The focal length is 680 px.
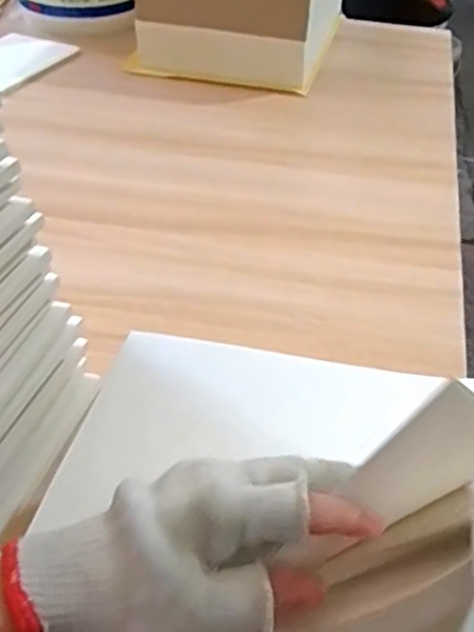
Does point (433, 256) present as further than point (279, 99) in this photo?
No

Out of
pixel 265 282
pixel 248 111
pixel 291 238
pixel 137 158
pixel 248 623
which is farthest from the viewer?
pixel 248 111

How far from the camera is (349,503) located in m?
0.29

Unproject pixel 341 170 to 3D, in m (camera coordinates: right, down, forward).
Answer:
(0.136, -0.189, 0.873)

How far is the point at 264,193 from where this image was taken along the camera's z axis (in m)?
0.85

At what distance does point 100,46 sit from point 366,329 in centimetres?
74.4

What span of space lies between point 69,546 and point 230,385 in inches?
7.05

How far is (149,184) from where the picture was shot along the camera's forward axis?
0.86m

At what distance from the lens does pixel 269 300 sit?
0.68m

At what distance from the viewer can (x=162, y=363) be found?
0.45m

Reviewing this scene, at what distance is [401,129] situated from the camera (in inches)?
36.52

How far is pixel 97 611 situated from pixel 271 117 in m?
0.81

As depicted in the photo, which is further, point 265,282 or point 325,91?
point 325,91

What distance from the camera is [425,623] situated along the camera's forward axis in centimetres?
28.5

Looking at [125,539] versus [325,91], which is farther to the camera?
[325,91]

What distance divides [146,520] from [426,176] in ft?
2.19

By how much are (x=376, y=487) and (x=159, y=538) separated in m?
0.09

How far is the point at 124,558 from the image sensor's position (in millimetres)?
284

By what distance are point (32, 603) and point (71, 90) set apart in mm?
889

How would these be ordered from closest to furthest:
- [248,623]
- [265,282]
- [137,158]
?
[248,623] → [265,282] → [137,158]

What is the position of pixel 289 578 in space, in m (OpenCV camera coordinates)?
(0.023, 0.114, 0.294)

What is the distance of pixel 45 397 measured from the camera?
515 millimetres

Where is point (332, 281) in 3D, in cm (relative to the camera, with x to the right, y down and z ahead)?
(10.1, -3.7, 70.7)
